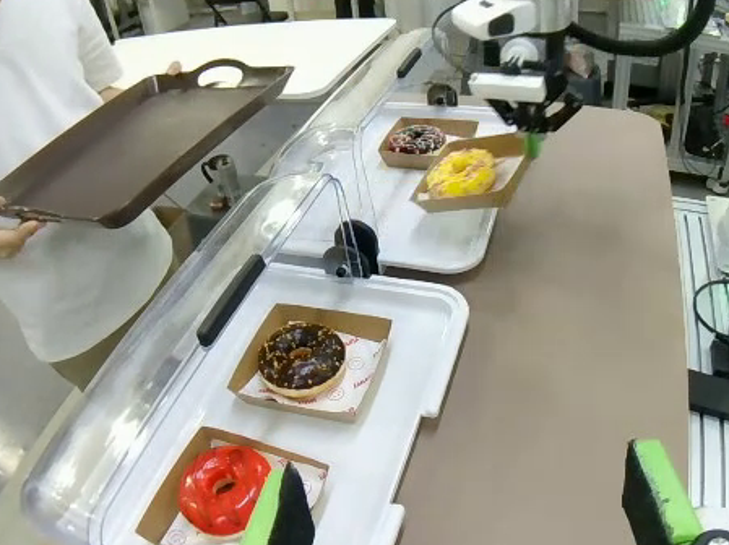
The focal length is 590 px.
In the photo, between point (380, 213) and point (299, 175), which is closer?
point (299, 175)

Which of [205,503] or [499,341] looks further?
[499,341]

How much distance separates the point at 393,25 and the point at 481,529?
1.574 metres

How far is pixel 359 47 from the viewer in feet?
5.060

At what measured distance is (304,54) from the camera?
1.518 m

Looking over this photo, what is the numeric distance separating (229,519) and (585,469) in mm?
334

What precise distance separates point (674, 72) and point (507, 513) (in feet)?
8.734

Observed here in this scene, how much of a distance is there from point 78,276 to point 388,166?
0.506 metres

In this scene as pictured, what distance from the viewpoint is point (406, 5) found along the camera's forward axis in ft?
12.055

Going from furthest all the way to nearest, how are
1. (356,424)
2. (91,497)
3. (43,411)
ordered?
(43,411) → (356,424) → (91,497)

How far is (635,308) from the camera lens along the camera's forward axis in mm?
682

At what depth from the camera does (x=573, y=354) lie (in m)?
0.635

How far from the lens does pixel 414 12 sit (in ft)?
12.100

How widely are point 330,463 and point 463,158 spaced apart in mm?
439

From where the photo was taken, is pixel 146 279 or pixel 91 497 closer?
pixel 91 497

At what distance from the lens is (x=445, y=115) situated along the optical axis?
3.457 feet

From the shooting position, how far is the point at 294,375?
1.929 feet

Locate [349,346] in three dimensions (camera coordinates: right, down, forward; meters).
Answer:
(-0.016, 0.080, 0.633)

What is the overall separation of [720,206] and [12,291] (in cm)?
119.0

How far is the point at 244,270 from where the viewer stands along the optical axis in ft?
1.581

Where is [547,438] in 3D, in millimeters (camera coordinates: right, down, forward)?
(182, 165, 549)

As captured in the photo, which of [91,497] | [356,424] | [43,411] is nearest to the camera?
[91,497]

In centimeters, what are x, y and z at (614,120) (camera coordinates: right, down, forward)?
(50.9, -31.7, 110.9)
